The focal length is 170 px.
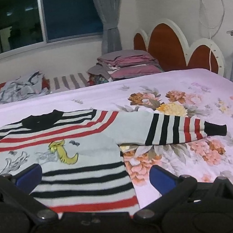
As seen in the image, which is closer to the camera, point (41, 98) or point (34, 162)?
point (34, 162)

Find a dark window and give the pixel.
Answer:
(37,15)

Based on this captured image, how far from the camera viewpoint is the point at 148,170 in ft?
1.208

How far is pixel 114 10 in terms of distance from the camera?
1.820 meters

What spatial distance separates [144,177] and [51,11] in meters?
2.120

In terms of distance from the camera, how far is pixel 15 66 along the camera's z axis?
174.1cm

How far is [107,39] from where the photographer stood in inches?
77.26

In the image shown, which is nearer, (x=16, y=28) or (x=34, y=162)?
(x=34, y=162)

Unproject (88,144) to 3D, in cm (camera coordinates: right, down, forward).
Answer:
(-7.6, 7.5, 44.5)

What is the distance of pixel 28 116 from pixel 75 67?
5.162ft

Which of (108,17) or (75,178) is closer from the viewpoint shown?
(75,178)

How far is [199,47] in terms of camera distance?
3.671ft

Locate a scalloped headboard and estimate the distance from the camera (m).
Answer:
(175, 46), 1.378 m

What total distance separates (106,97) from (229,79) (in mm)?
876

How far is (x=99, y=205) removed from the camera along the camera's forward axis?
0.289 metres

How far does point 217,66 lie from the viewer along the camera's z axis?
100.4cm

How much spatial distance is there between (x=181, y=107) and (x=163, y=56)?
114.9 centimetres

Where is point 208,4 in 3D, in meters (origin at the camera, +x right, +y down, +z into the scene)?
(0.728, -0.859, 0.947)

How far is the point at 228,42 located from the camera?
90.1 centimetres
